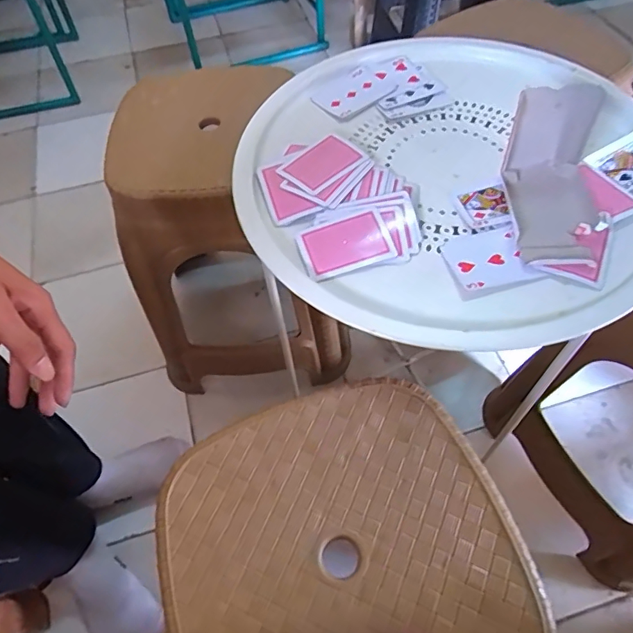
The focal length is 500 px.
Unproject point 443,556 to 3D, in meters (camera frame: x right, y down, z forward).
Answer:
(0.096, 0.182, 0.376)

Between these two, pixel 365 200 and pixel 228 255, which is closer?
pixel 365 200

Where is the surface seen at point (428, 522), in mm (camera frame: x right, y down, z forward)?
(88, 161, 388)

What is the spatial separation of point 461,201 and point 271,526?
357 millimetres

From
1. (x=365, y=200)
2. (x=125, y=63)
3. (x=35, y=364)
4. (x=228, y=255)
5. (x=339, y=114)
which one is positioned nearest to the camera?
(x=35, y=364)

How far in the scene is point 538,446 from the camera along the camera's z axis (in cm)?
74.3

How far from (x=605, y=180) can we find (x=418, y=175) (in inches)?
7.47

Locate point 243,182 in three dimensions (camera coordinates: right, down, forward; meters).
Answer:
(-0.077, -0.141, 0.524)

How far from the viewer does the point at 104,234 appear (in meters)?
1.28

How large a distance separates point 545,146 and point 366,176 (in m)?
0.18

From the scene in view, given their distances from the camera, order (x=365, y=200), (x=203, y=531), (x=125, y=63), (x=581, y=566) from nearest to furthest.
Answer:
(x=203, y=531)
(x=365, y=200)
(x=581, y=566)
(x=125, y=63)

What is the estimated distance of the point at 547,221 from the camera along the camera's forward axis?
480mm

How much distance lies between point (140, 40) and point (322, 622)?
6.353 feet

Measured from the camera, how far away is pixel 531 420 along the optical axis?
75.3 cm

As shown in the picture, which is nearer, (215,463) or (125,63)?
(215,463)

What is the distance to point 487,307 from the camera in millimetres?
438

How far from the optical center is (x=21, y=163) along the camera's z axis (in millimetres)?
1342

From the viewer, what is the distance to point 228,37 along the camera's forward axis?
1.70 metres

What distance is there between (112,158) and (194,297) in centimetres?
48.5

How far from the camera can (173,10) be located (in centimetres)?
164.0

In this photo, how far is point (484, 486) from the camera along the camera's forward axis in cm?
39.9

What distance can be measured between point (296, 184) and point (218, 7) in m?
1.72

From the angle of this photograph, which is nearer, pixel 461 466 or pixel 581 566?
pixel 461 466
